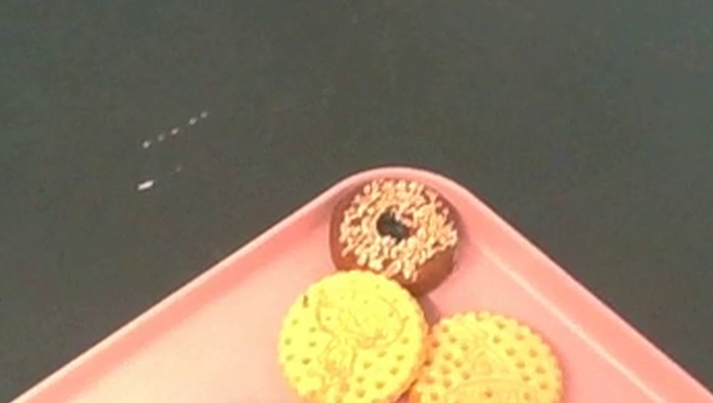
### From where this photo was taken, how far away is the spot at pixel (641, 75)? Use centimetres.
38.4

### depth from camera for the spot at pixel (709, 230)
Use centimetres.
33.6

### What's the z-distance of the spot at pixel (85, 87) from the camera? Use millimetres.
366

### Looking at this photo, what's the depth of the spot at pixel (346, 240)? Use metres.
0.301

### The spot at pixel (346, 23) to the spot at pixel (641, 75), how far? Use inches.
5.0

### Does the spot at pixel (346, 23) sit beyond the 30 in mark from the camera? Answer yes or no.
no

